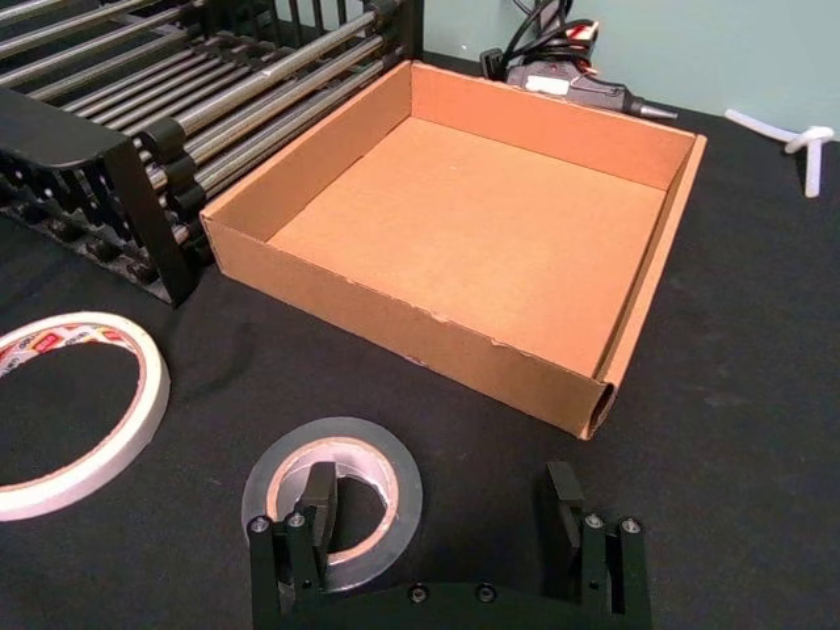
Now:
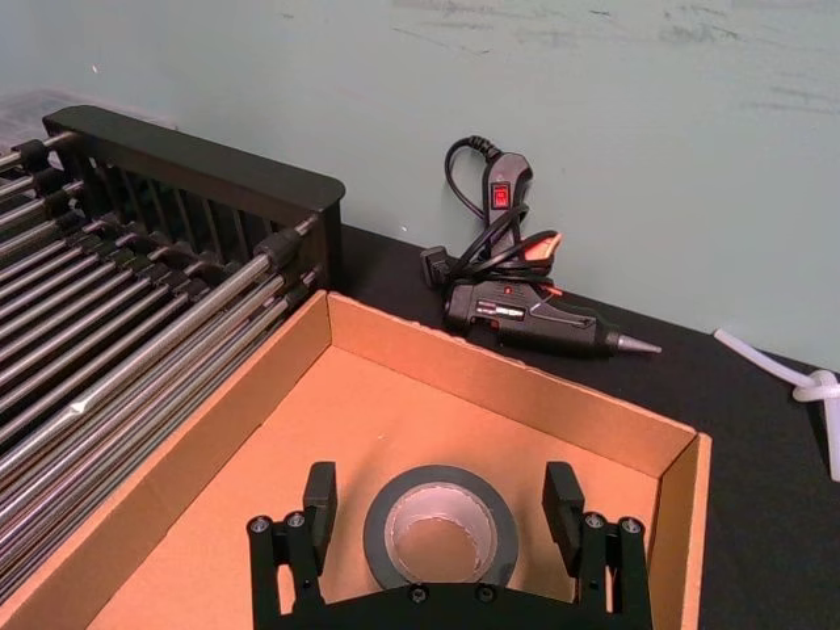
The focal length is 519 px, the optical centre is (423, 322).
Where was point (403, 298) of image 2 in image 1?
hidden
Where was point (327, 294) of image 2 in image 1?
[411, 63]
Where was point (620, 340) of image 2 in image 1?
[643, 108]
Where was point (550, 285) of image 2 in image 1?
[588, 65]
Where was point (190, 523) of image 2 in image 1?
[322, 203]
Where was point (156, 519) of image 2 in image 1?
[302, 189]
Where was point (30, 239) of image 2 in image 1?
[169, 42]
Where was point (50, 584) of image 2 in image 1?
[251, 191]
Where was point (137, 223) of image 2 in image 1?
[246, 36]
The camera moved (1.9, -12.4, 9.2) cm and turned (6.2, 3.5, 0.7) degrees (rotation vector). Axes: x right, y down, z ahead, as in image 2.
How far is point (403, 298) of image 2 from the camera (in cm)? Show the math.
Same point in image 1: hidden, so can't triangulate
Estimated depth ≈ 34.3 cm
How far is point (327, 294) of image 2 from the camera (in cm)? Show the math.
Same point in image 1: (411, 63)
Lens distortion: small
Corrected for the turn = (411, 63) rotated by (-6.2, -3.5, -0.7) degrees = (378, 129)
Shift in y = 129 - 294 = -165 px
Pixels from centre = 129 - 322 = -193 px
Depth = (focal length · move down - pixels from centre · move ahead) / shift = (519 · (-12.4) - (-193) · 9.2) / (-165) = (-6435.6 - (-1775.6)) / (-165) = -4660 / (-165) = 28.2 cm
